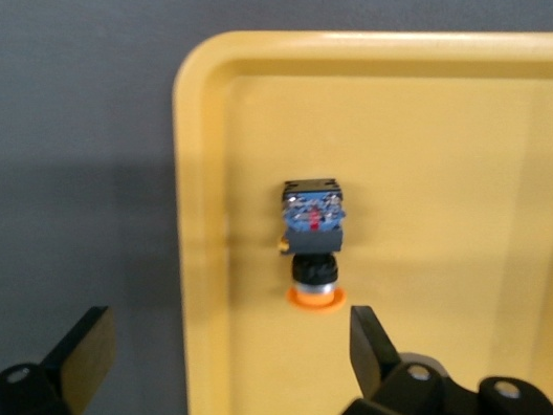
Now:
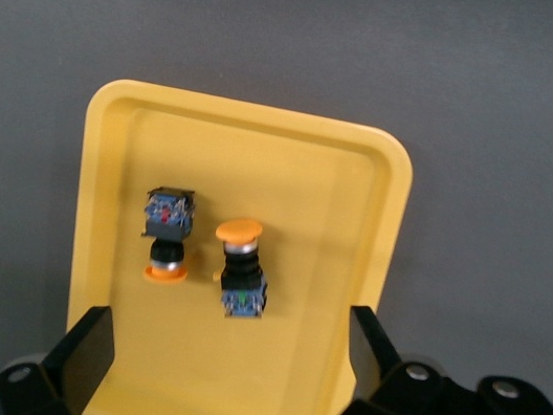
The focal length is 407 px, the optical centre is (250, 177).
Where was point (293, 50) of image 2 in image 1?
out of view
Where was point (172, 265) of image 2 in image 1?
[328, 287]
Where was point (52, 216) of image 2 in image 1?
[127, 254]
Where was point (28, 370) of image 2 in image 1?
on the gripper
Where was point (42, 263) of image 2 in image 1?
[122, 319]
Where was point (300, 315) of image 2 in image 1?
[493, 310]
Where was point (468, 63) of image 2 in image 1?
out of view
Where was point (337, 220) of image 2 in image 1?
[536, 177]
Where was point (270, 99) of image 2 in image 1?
[428, 29]
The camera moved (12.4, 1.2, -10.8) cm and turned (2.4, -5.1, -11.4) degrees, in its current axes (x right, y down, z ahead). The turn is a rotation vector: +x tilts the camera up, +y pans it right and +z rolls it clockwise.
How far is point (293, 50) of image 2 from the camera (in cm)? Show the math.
Same point in image 1: out of view, so can't triangulate
Depth by eye ≈ 32.8 cm
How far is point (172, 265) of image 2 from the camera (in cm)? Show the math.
Same point in image 1: (328, 287)
Lens distortion: small
Without the rotation = (328, 287) rotated by (-2.4, 5.1, 11.4) degrees = (341, 325)
Parallax in x = 341 − 172 = 169 px
Pixels from centre = 341 − 250 = 91 px
Depth = (focal length × move right − pixels from centre × move ahead) ÷ parallax = (407 × 12.4 − 91 × (-10.8)) ÷ 169 = (5046.8 − (-982.8)) ÷ 169 = 6029.6 ÷ 169 = 35.7 cm
